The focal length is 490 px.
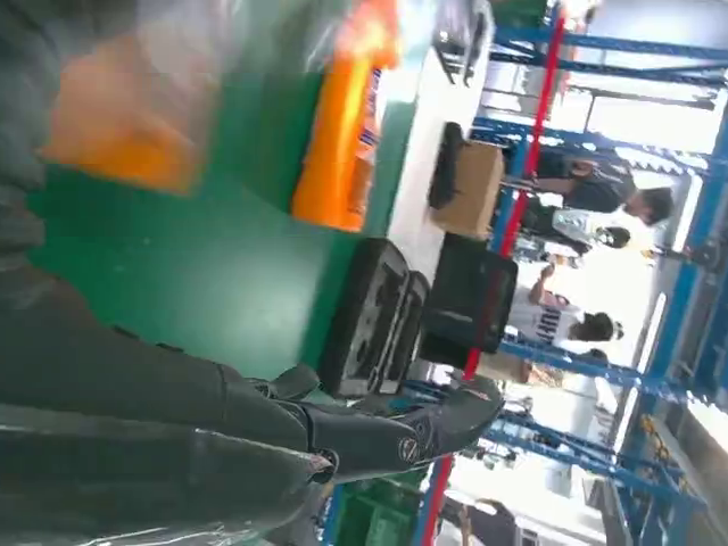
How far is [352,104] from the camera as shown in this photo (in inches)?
20.38

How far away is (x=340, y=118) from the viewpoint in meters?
0.516

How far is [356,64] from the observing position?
0.518 metres

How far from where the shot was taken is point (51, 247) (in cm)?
30.9

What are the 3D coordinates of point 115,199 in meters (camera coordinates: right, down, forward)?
(-0.170, -0.050, 0.342)

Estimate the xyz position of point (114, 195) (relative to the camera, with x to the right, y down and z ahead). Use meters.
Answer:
(-0.171, -0.053, 0.342)

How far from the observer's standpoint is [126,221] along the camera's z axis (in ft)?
1.170

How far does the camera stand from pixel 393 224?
0.884 meters

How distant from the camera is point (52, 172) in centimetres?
29.7

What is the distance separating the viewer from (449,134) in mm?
993

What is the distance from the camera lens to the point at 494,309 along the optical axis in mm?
1786

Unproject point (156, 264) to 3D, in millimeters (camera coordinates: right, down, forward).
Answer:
(-163, -7, 393)
